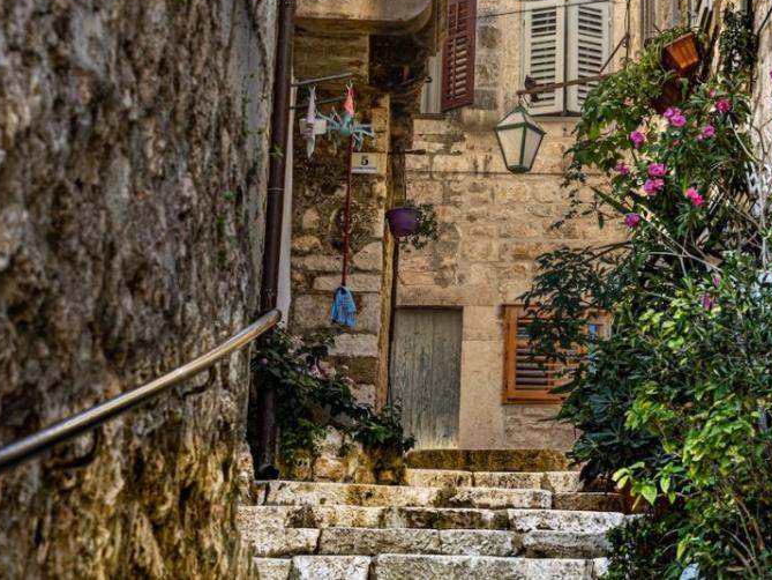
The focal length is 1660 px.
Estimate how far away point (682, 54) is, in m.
9.430
